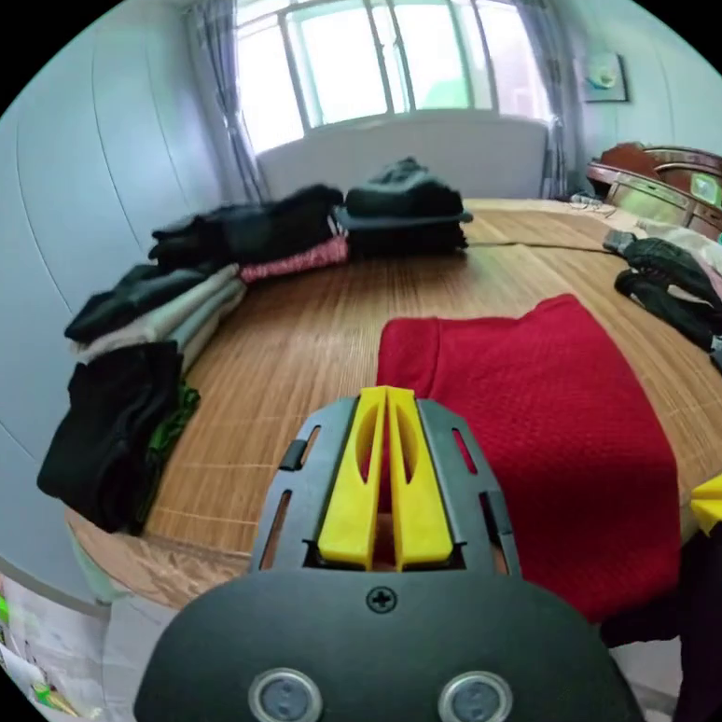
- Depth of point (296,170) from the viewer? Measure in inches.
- It's about 90.1 in away.
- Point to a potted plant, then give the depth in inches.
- I can't find the potted plant in this picture.
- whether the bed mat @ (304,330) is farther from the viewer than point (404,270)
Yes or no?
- no
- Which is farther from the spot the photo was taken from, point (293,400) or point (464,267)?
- Point (464,267), I'd say.
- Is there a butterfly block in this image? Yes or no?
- no
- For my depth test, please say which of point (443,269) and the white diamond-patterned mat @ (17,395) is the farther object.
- I don't see any white diamond-patterned mat in this image.
